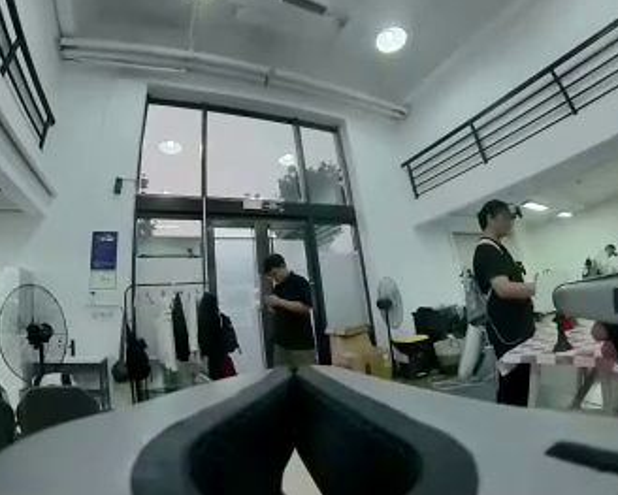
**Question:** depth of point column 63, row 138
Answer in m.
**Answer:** 2.72 metres.

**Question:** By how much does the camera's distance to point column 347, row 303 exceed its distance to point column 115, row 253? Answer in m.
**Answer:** 1.68 metres.

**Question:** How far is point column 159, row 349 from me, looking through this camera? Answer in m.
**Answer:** 2.73 metres.

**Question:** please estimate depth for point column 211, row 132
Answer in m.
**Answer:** 4.08 metres.

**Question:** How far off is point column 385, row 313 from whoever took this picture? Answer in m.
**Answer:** 4.14 metres.

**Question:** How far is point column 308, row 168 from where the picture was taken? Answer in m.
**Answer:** 4.82 metres.

